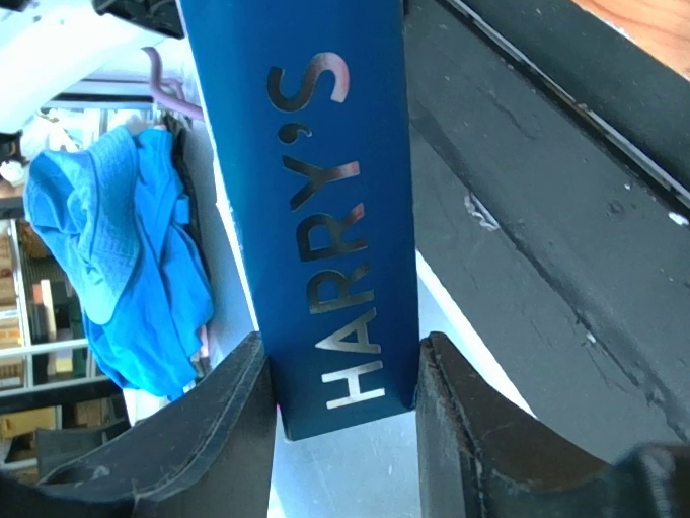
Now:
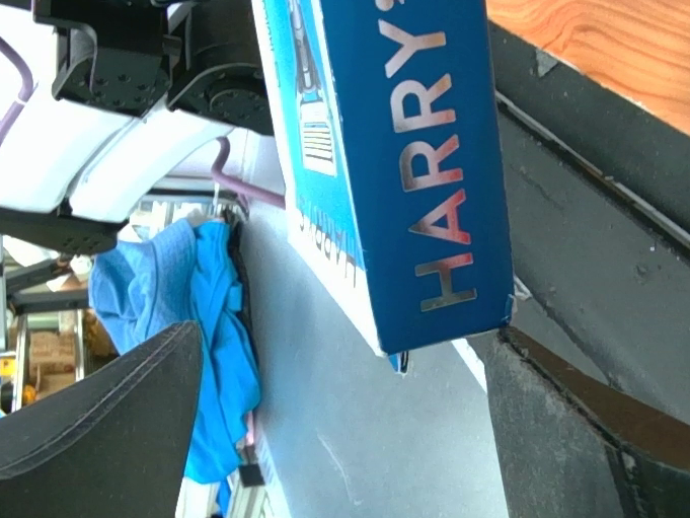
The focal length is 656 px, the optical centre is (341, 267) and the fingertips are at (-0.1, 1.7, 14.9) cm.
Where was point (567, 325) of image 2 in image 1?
[536, 259]
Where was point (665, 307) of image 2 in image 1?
[637, 246]
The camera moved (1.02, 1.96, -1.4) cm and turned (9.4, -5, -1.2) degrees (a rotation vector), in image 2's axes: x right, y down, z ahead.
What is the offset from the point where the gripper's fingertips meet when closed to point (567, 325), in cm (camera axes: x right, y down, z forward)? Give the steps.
Match in image 1: (536, 259)
Lens distortion: small
Without the rotation = (536, 259) rotated by (-9.4, 5, 1.2) degrees = (602, 374)
Shift in y = 374 - 325 = 49 px
Pixels from centre = 374 - 267 = 107 px
Depth = (focal length * move down - pixels from centre * move ahead) / shift = (656 * 1.96 - 107 * (-1.4)) / 49 = (1285.76 - (-149.8)) / 49 = 1435.56 / 49 = 29.3 cm
Right of the camera = (x - centre x) * depth / focal length = (567 - 341) * 29.3 / 656 = 10.1 cm
Down from the camera = (y - centre y) * depth / focal length = (325 - 267) * 29.3 / 656 = 2.6 cm
From the fingertips = (right, down, depth) - fingertips = (10.1, 2.6, 29.3) - (-0.1, 1.7, 14.9) = (10.2, 0.9, 14.4) cm
Between the fingers? no
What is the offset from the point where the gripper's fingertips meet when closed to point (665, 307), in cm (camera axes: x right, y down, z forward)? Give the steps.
Match in image 1: (637, 246)
Lens distortion: small
Without the rotation = (637, 246) rotated by (-9.4, 5, 1.2) degrees = (711, 363)
Shift in y = 363 - 307 = 56 px
Pixels from centre = 363 - 267 = 96 px
Depth = (focal length * move down - pixels from centre * move ahead) / shift = (656 * 1.96 - 96 * (-1.4)) / 56 = (1285.76 - (-134.4)) / 56 = 1420.16 / 56 = 25.4 cm
Right of the camera = (x - centre x) * depth / focal length = (665 - 341) * 25.4 / 656 = 12.5 cm
Down from the camera = (y - centre y) * depth / focal length = (307 - 267) * 25.4 / 656 = 1.5 cm
From the fingertips = (right, down, depth) - fingertips = (12.5, 1.5, 25.4) - (-0.1, 1.7, 14.9) = (12.6, -0.2, 10.5) cm
Between the fingers? no
